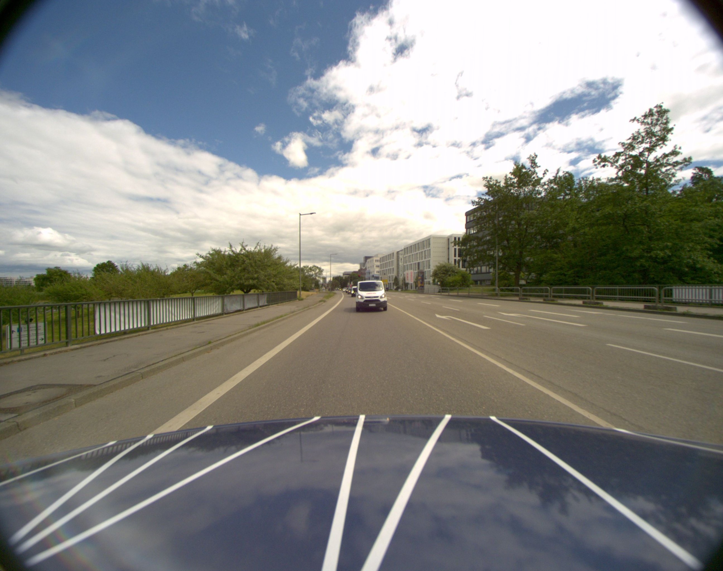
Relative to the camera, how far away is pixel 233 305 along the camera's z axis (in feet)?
44.6

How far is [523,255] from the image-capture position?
97.2 feet

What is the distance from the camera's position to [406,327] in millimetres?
10118

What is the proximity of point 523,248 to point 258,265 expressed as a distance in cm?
2752

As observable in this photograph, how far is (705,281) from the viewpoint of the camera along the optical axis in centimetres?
1874

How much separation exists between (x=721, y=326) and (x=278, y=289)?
26.8 meters

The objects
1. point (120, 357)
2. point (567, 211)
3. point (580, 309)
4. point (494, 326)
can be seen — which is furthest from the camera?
point (567, 211)

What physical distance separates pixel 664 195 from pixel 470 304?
18882 mm

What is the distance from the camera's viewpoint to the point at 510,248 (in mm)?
30696

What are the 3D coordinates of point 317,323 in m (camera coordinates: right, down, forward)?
(-2.10, 1.64, 11.76)

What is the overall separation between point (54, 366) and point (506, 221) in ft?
106

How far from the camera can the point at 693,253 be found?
59.5 feet

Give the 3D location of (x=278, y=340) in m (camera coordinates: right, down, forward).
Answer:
(-2.71, 1.68, 8.12)

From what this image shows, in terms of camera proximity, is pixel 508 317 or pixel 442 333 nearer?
pixel 442 333

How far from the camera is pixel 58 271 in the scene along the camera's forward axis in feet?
226

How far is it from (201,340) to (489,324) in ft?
33.8

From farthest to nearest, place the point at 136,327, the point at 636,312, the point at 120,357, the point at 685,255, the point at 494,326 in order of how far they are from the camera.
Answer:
the point at 685,255 → the point at 636,312 → the point at 494,326 → the point at 136,327 → the point at 120,357

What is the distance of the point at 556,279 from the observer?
77.2 ft

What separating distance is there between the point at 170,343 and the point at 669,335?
14308 mm

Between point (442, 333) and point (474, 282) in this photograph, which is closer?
point (442, 333)

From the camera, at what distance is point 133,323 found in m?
7.64

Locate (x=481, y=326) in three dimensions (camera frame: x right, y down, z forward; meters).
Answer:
(4.61, 1.47, 9.87)
